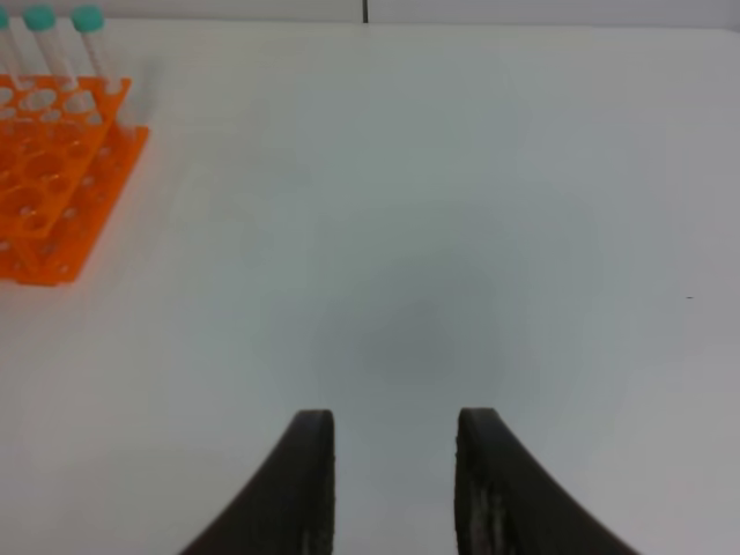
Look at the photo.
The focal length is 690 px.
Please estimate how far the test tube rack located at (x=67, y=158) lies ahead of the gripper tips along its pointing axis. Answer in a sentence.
The along-axis distance from the fingertips to the test tube rack located at (x=67, y=158) works out to 13.7 inches.
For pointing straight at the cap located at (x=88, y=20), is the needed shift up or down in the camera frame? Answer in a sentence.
Per the wrist feed, pointing the jaws at the cap located at (x=88, y=20) needs a move up.
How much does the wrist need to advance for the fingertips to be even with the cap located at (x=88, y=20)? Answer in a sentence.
The approach-axis offset between the TCP and the cap located at (x=88, y=20) is 15.0 inches.
